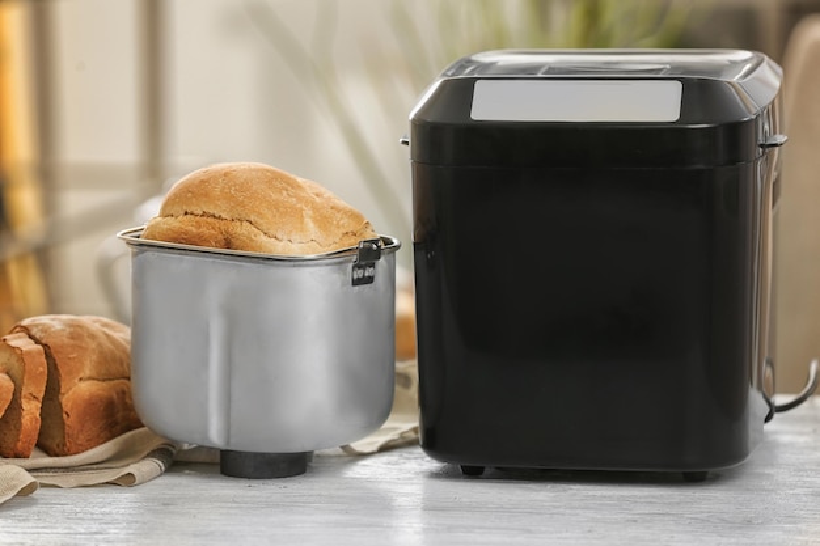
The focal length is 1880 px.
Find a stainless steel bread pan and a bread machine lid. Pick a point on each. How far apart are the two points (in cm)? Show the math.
Stainless steel bread pan: at (262, 343), depth ≈ 133.5 cm
Bread machine lid: at (599, 108), depth ≈ 132.6 cm
Gap in the image plane ≈ 29.1 cm
Depth gap = 133.5 - 132.6 = 0.9 cm
Total distance = sqrt(gap in the image plane^2 + depth gap^2) = sqrt(29.1^2 + 0.9^2) = 29.1 cm
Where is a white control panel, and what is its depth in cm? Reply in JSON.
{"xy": [575, 100], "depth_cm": 133.4}
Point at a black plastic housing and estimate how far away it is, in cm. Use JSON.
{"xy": [595, 275], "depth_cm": 133.3}
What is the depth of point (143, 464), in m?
1.40
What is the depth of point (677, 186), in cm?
131.4
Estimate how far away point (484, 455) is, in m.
1.38
